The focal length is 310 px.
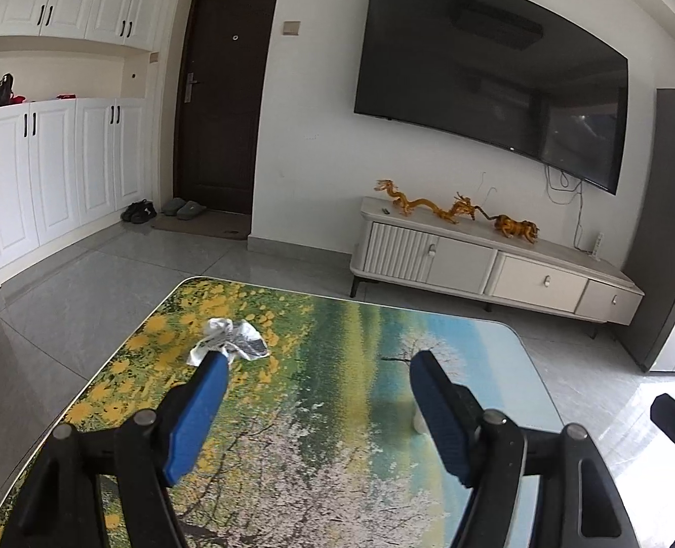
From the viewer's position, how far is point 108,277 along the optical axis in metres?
1.243

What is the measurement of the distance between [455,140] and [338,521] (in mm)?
1514

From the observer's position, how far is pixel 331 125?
54.65 inches

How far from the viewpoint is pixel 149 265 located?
1415mm

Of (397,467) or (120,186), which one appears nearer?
(397,467)

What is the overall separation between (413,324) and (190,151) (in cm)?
235.3

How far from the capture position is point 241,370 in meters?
0.332

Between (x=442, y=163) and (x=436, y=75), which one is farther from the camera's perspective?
(x=442, y=163)

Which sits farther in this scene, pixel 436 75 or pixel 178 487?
pixel 436 75

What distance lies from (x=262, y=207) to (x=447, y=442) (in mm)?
1675

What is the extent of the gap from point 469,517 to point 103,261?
1866 mm

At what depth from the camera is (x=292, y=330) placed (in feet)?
1.359

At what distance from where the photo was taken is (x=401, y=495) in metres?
0.220

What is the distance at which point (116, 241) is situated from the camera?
1.610 metres

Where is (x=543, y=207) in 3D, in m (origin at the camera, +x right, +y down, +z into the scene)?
(1.129, -0.358, 1.399)

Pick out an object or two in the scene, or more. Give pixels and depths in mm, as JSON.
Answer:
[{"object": "crumpled silver-and-white wrapper", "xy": [231, 339], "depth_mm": 314}, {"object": "landscape-print table", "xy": [324, 437], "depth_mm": 271}]

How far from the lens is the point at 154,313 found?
39.1 cm

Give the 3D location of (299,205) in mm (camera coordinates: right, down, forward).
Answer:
(-196, -360, 1590)
